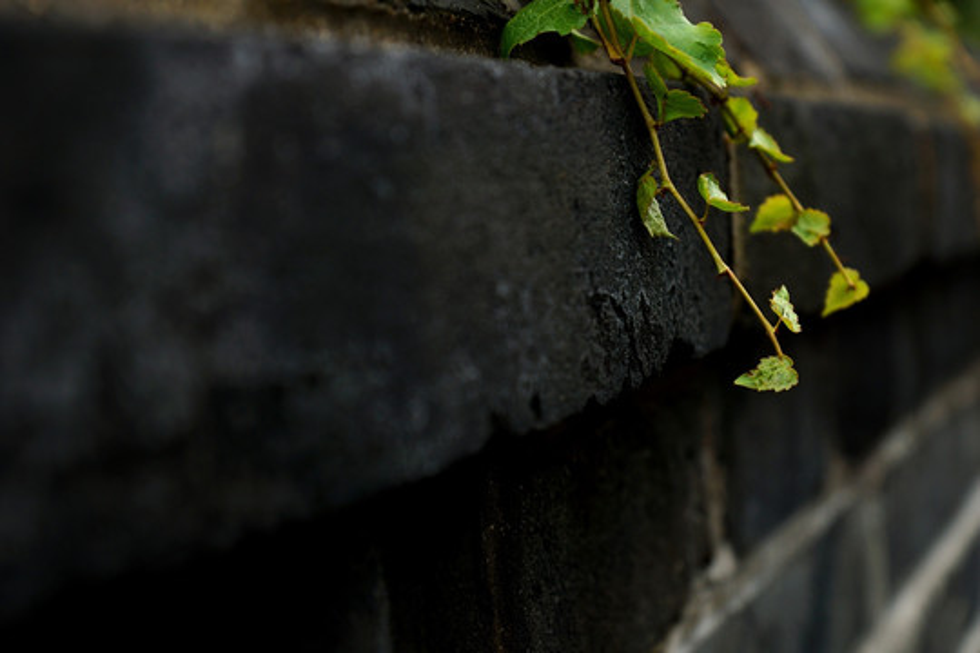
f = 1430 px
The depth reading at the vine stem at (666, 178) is 0.541m.
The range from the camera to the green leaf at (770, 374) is 0.564m.
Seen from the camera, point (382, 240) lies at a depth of 0.432m.
